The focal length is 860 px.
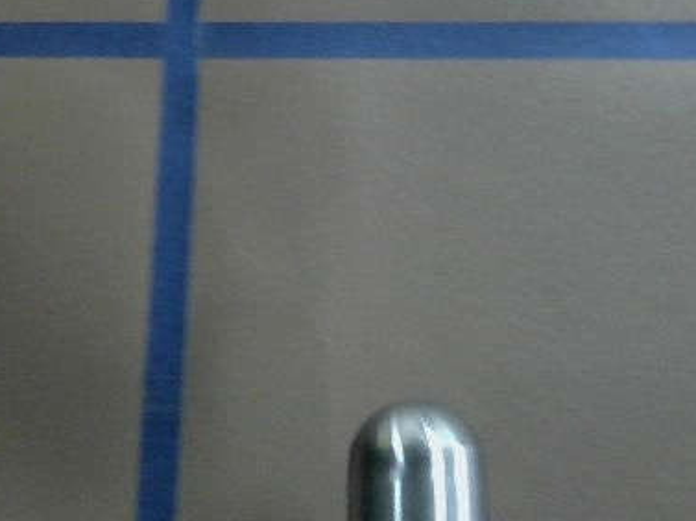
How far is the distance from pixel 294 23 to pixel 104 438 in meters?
0.114

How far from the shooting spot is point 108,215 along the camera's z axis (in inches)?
8.56

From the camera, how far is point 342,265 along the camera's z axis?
211 mm

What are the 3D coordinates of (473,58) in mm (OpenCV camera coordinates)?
(32, -51, 215)

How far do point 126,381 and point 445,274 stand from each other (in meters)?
0.082

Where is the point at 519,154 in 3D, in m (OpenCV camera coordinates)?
(0.043, -0.026, 0.211)

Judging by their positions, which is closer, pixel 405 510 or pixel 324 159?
pixel 405 510

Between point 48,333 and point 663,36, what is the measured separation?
17.0 centimetres

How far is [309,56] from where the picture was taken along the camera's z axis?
0.717 feet

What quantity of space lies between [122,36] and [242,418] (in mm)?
103

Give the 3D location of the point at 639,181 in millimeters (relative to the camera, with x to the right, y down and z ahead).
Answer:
(71, -19, 208)

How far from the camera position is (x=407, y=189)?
212 mm

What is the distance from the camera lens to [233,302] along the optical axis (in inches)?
8.35

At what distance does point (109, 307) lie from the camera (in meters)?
0.214

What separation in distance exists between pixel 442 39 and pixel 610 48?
0.042 metres

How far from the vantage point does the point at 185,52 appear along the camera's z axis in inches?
8.70

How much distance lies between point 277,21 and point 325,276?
6.8cm

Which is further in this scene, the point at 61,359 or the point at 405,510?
the point at 61,359

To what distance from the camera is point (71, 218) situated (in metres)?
0.218

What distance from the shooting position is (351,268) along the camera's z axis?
0.211 m

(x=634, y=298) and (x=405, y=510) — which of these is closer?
(x=405, y=510)
